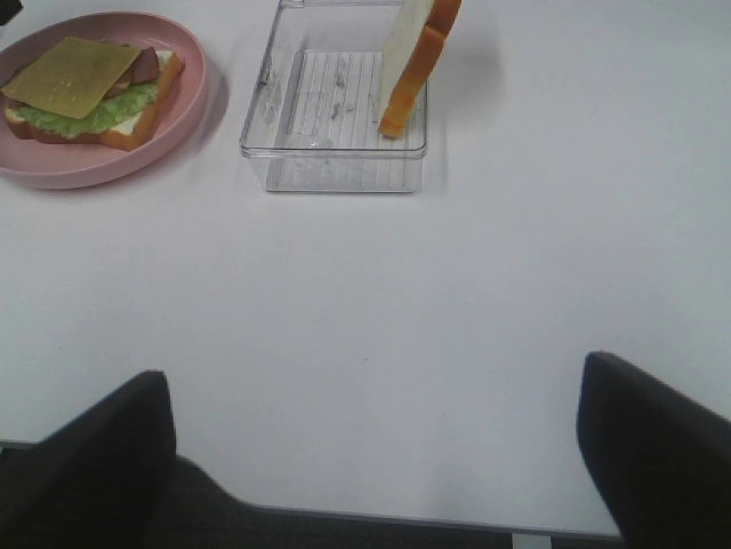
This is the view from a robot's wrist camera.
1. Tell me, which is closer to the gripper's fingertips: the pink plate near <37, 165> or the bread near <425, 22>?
The bread
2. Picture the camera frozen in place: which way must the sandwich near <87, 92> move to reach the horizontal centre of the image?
Right
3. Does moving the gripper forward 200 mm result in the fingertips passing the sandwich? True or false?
False
